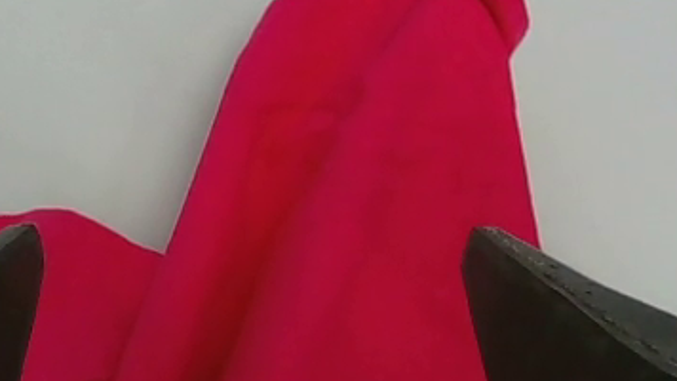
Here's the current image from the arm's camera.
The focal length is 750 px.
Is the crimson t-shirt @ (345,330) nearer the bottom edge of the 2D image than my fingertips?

yes

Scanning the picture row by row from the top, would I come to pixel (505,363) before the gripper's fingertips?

no

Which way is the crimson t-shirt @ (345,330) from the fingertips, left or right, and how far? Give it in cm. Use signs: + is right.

3.4

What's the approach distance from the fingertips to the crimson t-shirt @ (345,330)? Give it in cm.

4.7

